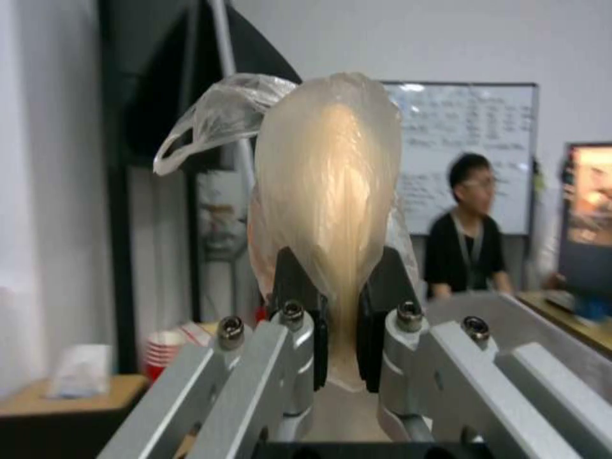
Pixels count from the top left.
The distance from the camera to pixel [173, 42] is 828 mm.
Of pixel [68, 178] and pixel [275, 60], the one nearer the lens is pixel [68, 178].
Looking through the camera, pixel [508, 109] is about 2332 mm away.
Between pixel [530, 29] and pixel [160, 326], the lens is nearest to pixel [160, 326].
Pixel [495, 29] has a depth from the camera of 2314 mm.
